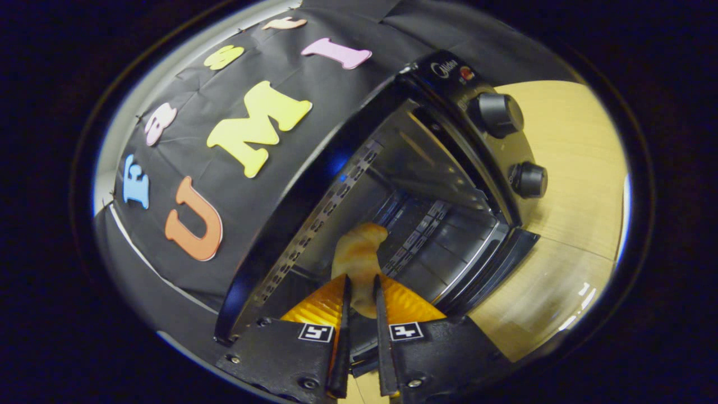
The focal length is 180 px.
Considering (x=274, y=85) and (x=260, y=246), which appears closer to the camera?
(x=260, y=246)

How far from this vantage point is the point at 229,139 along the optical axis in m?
0.487

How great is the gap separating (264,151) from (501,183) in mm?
633

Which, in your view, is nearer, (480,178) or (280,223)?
(280,223)

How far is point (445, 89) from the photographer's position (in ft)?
0.240

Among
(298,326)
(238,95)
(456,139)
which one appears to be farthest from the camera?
(238,95)

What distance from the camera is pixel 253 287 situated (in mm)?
85

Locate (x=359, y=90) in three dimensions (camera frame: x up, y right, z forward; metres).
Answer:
(0.476, -0.005, 0.524)

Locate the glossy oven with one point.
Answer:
(449,186)

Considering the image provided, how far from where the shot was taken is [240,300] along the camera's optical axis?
8.5cm

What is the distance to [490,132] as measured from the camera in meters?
0.087

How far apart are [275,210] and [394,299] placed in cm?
9.0

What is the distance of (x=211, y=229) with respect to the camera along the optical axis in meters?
0.461

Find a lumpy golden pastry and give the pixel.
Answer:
[357, 261]

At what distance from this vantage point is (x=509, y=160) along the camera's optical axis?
98 mm

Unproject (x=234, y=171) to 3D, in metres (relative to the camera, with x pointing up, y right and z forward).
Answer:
(0.136, -0.439, 0.503)

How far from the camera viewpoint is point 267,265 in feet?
0.275

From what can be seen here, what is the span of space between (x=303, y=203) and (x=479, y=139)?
11.4 centimetres

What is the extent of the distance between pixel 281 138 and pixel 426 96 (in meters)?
0.572
